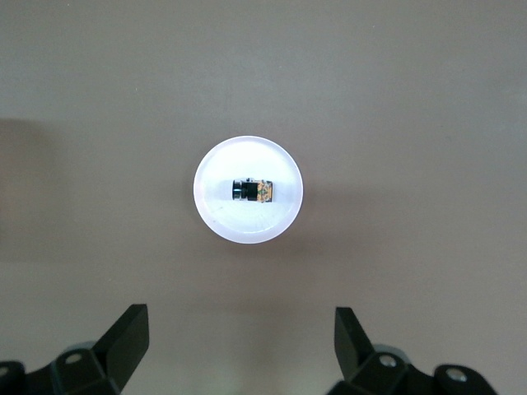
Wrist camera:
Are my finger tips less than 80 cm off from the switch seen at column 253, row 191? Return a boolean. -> True
